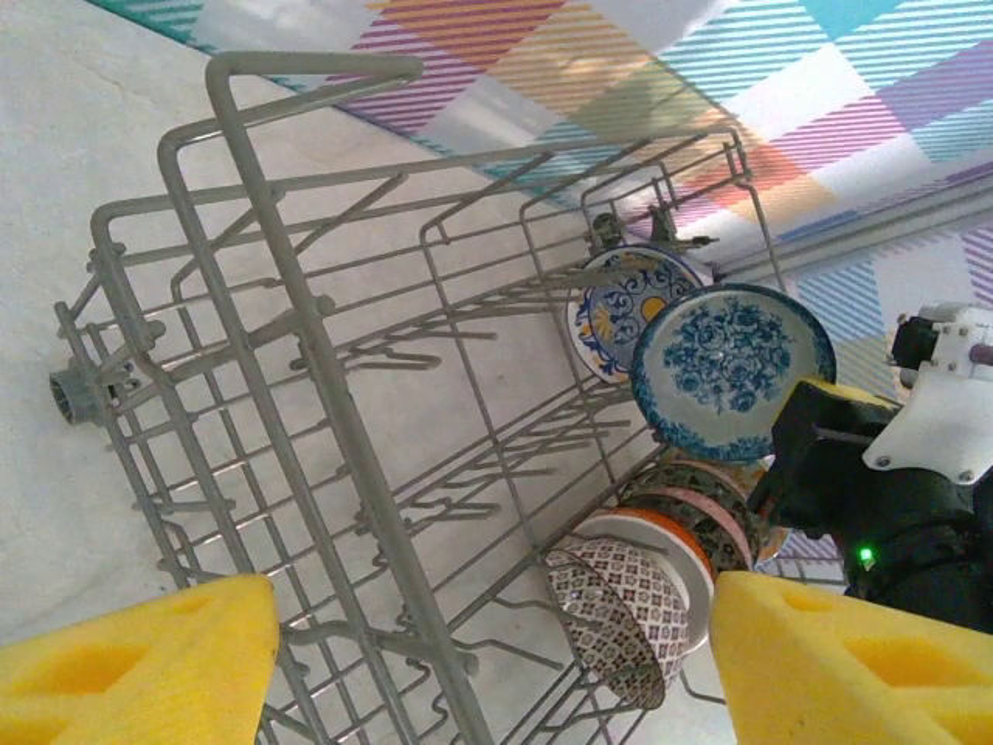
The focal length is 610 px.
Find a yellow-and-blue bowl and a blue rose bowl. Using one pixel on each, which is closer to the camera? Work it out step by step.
Yellow-and-blue bowl: pixel (621, 303), depth ≈ 52.6 cm
Blue rose bowl: pixel (726, 373), depth ≈ 40.2 cm
Comparison: 40.2 < 52.6
Answer: blue rose bowl
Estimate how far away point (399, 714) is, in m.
0.170
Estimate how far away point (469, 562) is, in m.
0.440
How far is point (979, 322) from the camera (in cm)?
24.0
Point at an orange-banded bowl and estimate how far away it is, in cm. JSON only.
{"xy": [697, 590], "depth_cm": 41.3}
